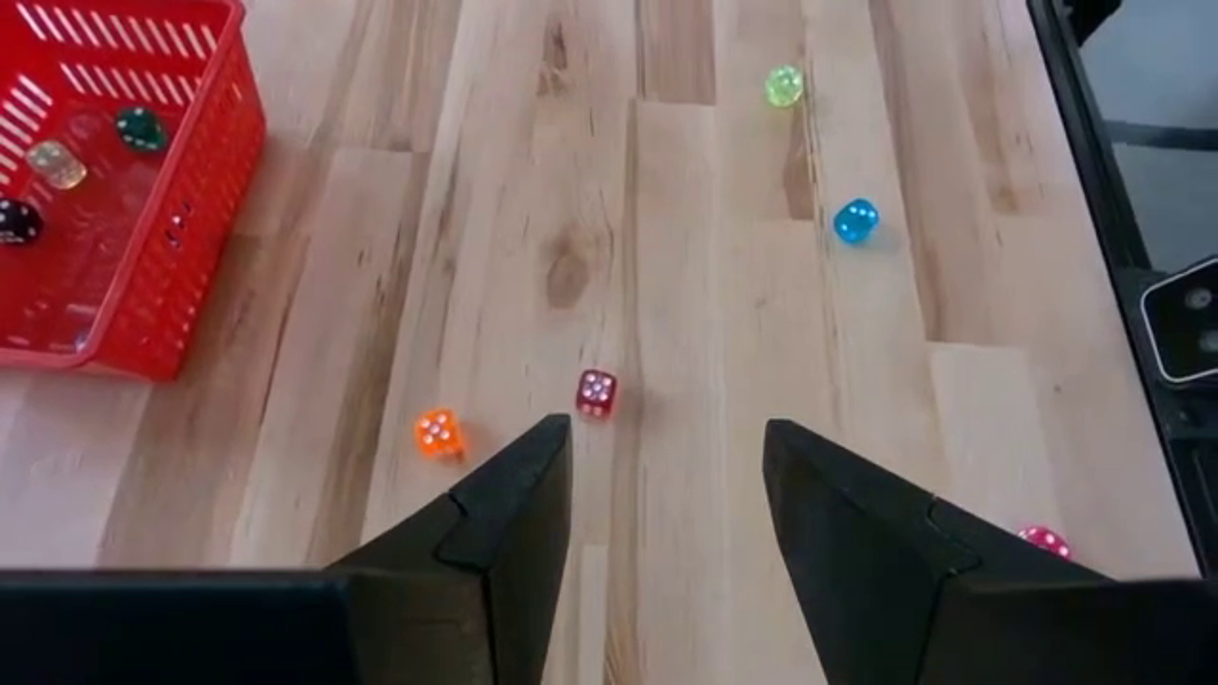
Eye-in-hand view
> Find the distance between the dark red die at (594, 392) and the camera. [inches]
9.2
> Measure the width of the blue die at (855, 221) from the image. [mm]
20
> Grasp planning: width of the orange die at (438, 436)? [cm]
1.8
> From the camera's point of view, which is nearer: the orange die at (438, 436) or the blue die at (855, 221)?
orange die
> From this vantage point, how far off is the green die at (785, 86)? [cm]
30.5
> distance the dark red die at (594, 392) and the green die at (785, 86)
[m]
0.188
